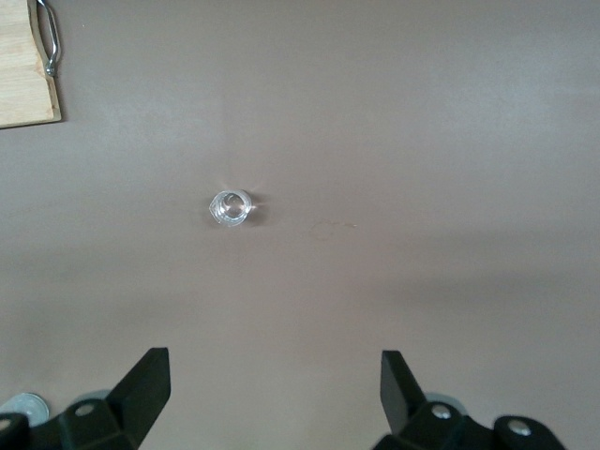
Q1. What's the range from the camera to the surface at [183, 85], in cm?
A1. 51.9 cm

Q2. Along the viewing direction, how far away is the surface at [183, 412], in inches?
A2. 24.2 in

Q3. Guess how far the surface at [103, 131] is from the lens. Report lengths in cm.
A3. 53.3 cm

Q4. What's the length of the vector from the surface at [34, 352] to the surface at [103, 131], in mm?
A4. 389 mm

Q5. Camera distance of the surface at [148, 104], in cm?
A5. 52.5 cm

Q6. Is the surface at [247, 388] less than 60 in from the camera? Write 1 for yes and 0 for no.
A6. 1

